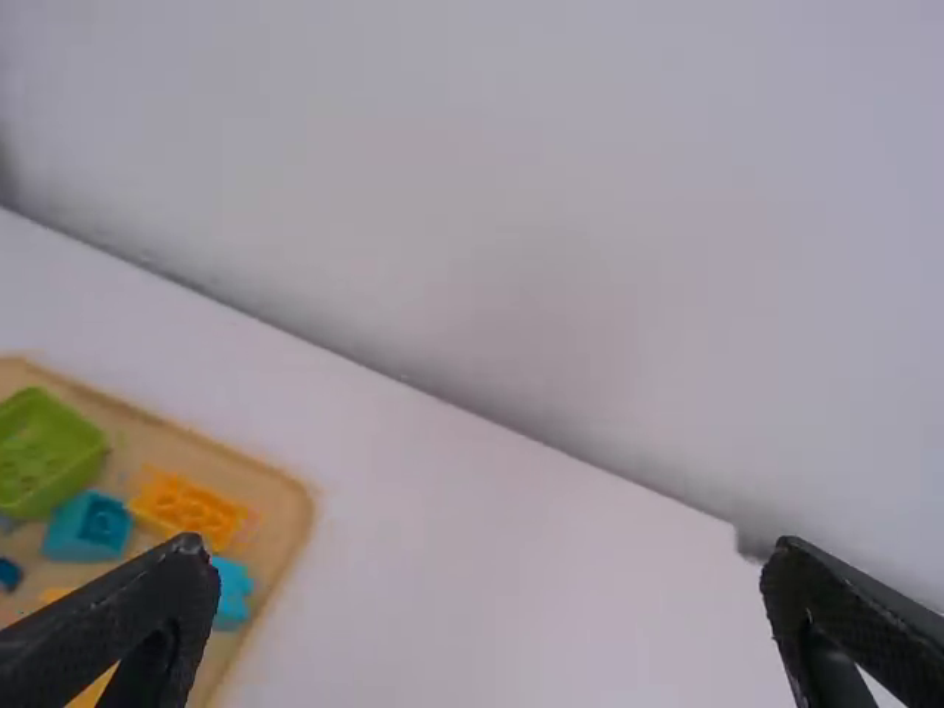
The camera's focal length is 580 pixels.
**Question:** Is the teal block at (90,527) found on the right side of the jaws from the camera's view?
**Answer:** No.

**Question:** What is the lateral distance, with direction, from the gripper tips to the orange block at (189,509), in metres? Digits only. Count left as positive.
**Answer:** +0.185

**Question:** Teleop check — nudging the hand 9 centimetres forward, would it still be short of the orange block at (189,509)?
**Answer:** Yes.

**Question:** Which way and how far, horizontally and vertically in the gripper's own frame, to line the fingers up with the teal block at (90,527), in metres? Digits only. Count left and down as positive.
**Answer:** (+0.230, +0.161)

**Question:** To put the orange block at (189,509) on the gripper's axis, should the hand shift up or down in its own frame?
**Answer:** down

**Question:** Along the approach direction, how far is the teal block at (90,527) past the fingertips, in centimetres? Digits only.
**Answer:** 18.5

